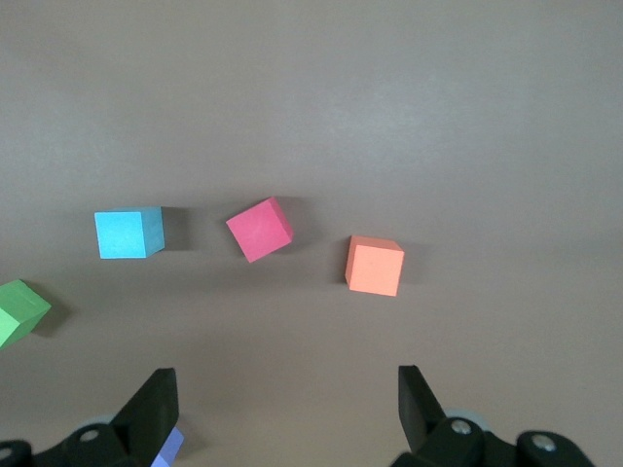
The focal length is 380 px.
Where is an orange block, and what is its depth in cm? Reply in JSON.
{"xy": [375, 258], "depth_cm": 46.1}
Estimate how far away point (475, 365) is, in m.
0.555
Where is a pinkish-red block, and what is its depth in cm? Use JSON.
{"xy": [260, 229], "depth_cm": 45.8}
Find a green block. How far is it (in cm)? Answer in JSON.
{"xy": [22, 306], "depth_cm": 50.9}
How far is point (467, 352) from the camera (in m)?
0.551
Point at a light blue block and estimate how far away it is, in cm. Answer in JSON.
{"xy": [130, 233], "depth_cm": 45.9}
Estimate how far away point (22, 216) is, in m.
0.521
